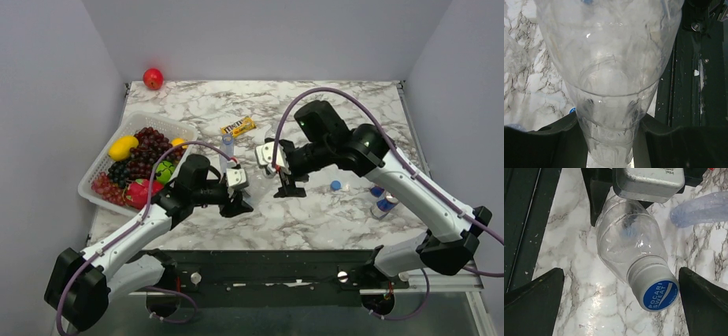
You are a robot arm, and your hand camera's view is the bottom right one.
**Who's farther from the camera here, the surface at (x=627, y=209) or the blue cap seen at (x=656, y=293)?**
surface at (x=627, y=209)

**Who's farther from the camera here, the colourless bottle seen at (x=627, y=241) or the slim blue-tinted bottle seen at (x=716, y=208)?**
slim blue-tinted bottle

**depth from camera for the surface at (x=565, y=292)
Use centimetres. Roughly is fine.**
42

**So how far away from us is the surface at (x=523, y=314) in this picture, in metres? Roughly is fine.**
0.10

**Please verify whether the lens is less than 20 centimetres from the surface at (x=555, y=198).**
no

